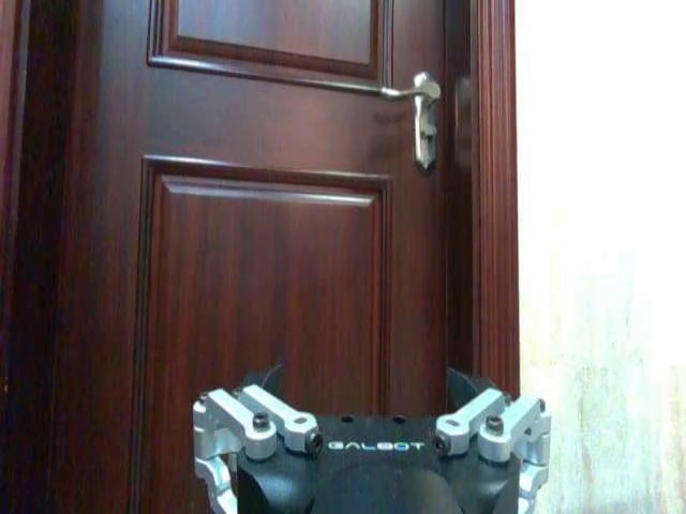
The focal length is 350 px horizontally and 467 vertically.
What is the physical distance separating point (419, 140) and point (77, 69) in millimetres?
604

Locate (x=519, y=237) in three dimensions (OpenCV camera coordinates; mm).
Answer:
(302, -31, 615)

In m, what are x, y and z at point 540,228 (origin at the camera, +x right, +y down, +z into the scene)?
(0.346, -0.044, 0.626)

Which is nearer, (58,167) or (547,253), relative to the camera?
(58,167)

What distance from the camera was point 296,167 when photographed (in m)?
0.640

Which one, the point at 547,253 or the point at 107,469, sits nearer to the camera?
the point at 107,469

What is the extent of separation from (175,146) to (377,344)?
44.8cm

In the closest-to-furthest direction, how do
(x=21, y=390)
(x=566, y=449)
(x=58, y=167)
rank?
1. (x=21, y=390)
2. (x=58, y=167)
3. (x=566, y=449)

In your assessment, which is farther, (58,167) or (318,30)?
(318,30)

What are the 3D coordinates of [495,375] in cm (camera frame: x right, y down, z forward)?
(23.9, 14.0, 56.4)

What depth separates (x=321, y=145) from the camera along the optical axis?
65.2 cm

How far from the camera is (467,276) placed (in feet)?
1.998

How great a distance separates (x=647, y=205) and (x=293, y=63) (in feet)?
2.381

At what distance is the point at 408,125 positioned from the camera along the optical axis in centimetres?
68.9

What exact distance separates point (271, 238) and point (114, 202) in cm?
26.1

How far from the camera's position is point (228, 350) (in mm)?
599

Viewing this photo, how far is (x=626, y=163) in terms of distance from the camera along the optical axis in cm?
67.9

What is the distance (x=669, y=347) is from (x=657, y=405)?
0.090 metres

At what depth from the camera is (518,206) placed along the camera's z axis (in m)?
0.618

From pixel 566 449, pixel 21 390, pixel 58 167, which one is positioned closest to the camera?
pixel 21 390

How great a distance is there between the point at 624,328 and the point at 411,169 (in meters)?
0.462

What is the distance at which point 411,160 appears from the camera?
0.686 m

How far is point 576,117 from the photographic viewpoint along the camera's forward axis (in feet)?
2.158
